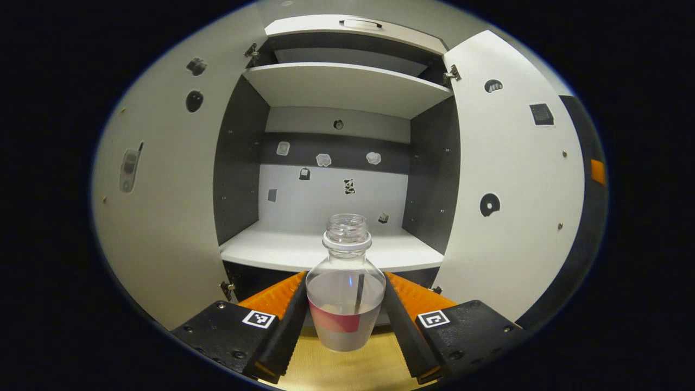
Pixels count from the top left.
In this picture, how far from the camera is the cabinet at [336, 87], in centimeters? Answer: 35.1 centimeters.
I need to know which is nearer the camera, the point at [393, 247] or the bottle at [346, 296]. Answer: The bottle at [346, 296].
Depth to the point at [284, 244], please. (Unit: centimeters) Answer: 36.3 centimeters.
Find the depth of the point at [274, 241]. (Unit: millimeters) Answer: 371 millimeters.
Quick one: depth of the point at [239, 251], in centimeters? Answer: 28.1 centimeters.
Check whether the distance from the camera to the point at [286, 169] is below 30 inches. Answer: Yes.
